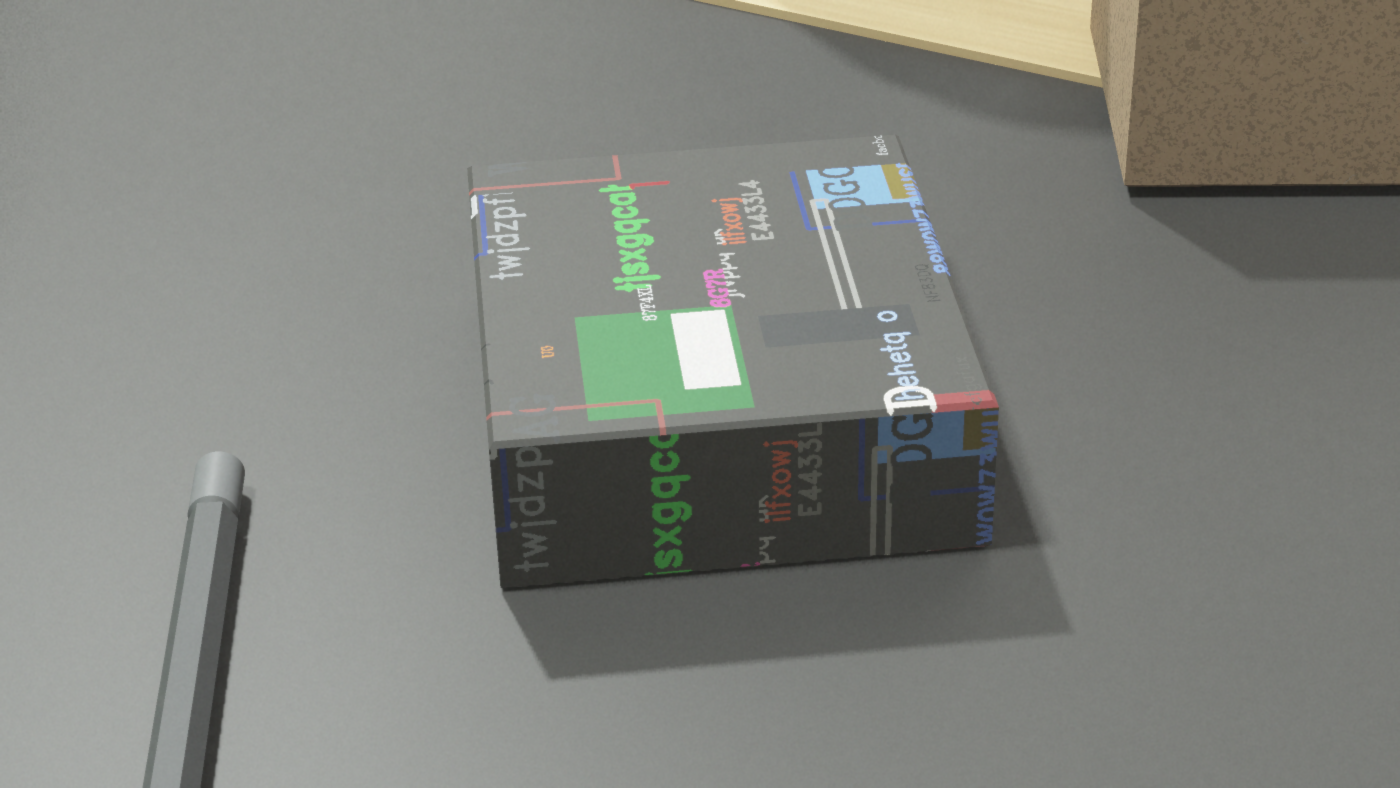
Depth of the box at 724,363 from the viewer?
[a] 384 mm
[b] 755 mm
[c] 1487 mm
[d] 195 mm
[a] 384 mm

what depth is the spot at 146,293 at
[a] 455 mm
[b] 260 mm
[a] 455 mm

How far from the camera would you say the spot at 432,787 is?
[a] 700 mm
[b] 173 mm
[c] 348 mm
[c] 348 mm

What's the straight distance from the box at 724,363 over to the spot at 935,156?
[a] 121 mm
[b] 257 mm
[c] 548 mm
[d] 1168 mm
[a] 121 mm

